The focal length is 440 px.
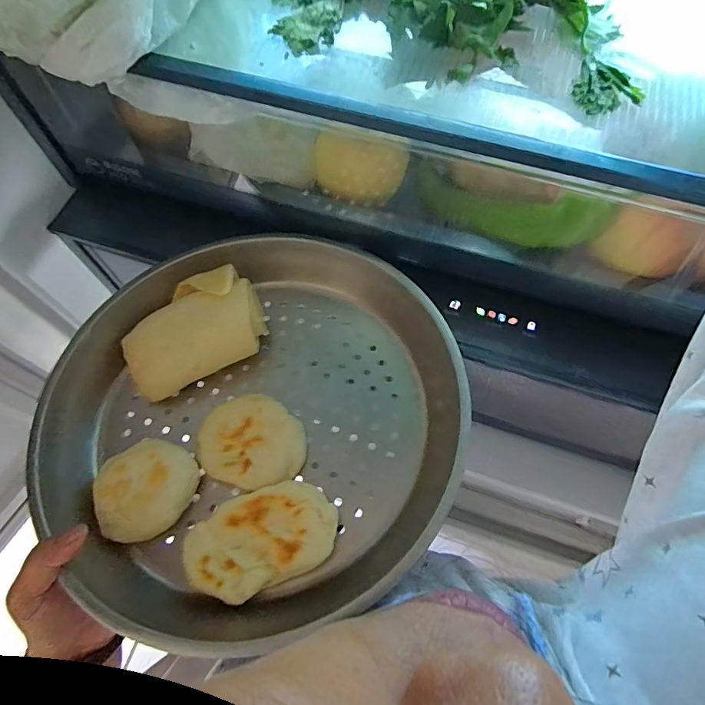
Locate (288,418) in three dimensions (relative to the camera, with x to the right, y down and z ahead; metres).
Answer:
(-0.053, 0.055, 0.367)

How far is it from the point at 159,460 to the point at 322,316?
0.189 m

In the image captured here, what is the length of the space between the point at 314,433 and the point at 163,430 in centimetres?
13.0

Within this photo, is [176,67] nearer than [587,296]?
Yes

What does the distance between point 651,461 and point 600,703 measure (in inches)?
5.01

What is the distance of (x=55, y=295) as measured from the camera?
497mm

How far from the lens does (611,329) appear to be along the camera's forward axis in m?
0.395

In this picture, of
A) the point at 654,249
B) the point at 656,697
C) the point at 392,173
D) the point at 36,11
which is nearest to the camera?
the point at 656,697

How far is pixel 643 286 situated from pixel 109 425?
474 millimetres

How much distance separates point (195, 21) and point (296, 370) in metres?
0.282

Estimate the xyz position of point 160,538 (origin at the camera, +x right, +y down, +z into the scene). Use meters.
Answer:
(-0.144, 0.140, 0.330)

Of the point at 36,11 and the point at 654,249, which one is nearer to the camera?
the point at 36,11

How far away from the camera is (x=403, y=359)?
1.289 ft

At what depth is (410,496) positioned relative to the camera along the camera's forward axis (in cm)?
33.5

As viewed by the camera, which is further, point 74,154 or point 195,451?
point 74,154

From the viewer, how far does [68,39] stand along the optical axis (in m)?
0.293

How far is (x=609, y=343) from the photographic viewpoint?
39.4 centimetres

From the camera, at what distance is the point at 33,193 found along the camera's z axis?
450mm

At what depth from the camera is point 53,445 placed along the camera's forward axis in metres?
0.333

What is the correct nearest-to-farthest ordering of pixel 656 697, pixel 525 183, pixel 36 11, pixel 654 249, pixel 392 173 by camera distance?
pixel 656 697 → pixel 36 11 → pixel 654 249 → pixel 525 183 → pixel 392 173

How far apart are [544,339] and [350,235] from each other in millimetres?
223

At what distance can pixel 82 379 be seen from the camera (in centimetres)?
37.0

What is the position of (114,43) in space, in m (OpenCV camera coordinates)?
(-0.160, -0.207, 0.294)
